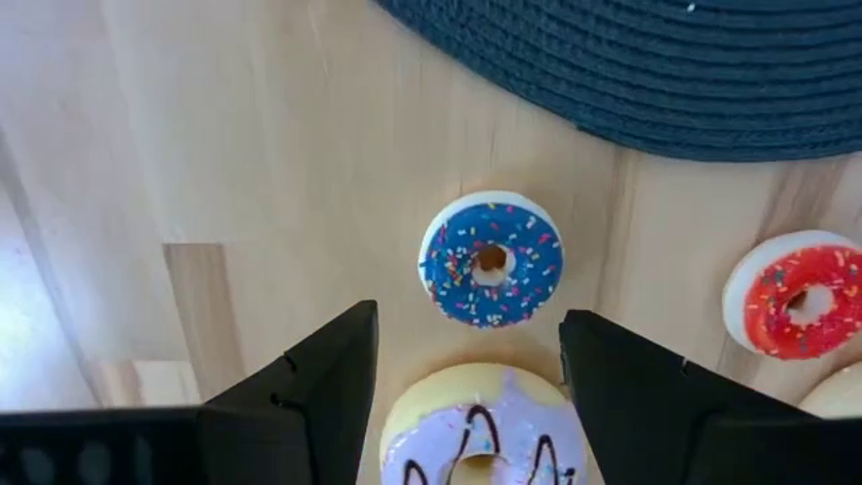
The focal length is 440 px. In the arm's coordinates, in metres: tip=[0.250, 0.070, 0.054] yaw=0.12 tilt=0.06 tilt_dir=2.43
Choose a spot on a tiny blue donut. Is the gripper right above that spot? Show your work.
Tiny blue donut: at (492, 247)
Going straight down, the gripper lands at: (470, 272)
Error right in the image ≈ 0.007 m
Error up in the image ≈ 0.007 m
Image right, in the arm's axes = (cos(yaw), sin(yaw)) = (cos(0.12), sin(0.12)) = (0.993, 0.120)
Image up, in the arm's axes = (-sin(yaw), cos(yaw)) = (-0.120, 0.993)
Move = error right × image right + error up × image up = 0.007 × (0.993, 0.120) + 0.007 × (-0.120, 0.993) = (0.006, 0.008) m
Target = tip + move = (0.250, 0.070) + (0.006, 0.008) = (0.256, 0.078) m
Length of the move = √(0.006² + 0.008²) = 0.010 m
Lined up (within 0.02 m)? 0.010 < 0.02, so yes
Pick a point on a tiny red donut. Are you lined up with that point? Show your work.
Tiny red donut: at (791, 303)
Going straight down, the gripper lands at: (470, 272)
Error right in the image ≈ 0.117 m
Error up in the image ≈ -0.015 m
Image right, in the arm's axes = (cos(yaw), sin(yaw)) = (cos(0.12), sin(0.12)) = (0.993, 0.120)
Image up, in the arm's axes = (-sin(yaw), cos(yaw)) = (-0.120, 0.993)
Move = error right × image right + error up × image up = 0.117 × (0.993, 0.120) + (-0.015) × (-0.120, 0.993) = (0.118, -0.001) m
Target = tip + move = (0.250, 0.070) + (0.118, -0.001) = (0.368, 0.069) m
Length of the move = √(0.118² + (-0.001)²) = 0.118 m
Lined up (within 0.02 m)? 0.118 ≥ 0.02, so no
